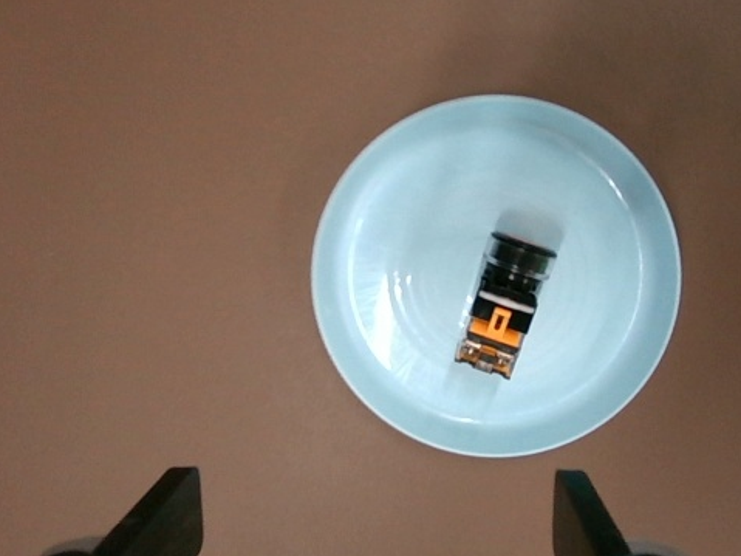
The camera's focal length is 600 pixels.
The width of the light-blue plate located at (467, 168) is 18.5 centimetres.
The estimated depth of the light-blue plate located at (467, 168) from the camera is 30.6 centimetres.
